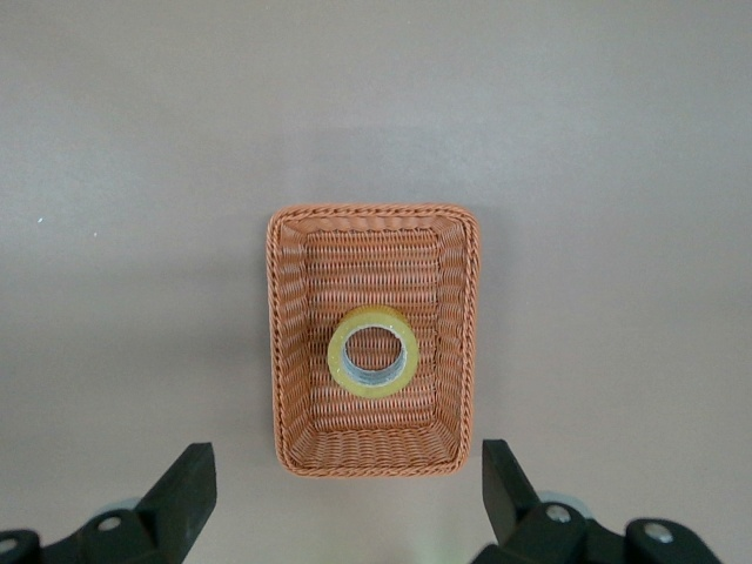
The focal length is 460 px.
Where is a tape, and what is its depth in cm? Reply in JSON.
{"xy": [382, 382], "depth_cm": 57.0}
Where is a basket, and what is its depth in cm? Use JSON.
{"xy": [337, 259], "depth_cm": 58.3}
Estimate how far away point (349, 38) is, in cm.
53.9
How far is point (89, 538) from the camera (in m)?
0.10
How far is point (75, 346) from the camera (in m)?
0.60
